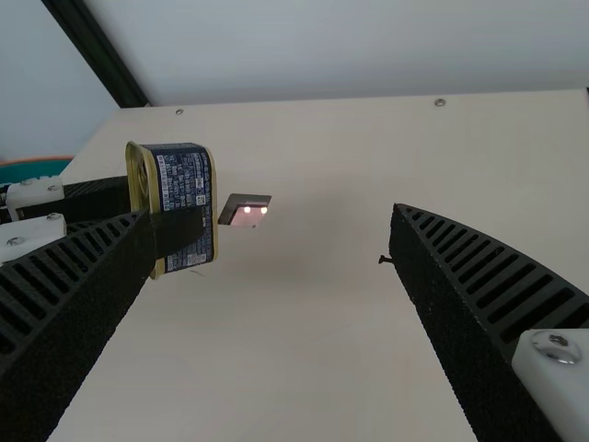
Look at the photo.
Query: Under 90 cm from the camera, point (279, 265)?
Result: yes
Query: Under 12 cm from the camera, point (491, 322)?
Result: yes
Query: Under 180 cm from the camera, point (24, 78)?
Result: yes
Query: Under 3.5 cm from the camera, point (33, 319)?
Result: no
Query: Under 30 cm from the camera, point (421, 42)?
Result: no
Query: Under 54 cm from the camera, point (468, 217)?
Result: yes
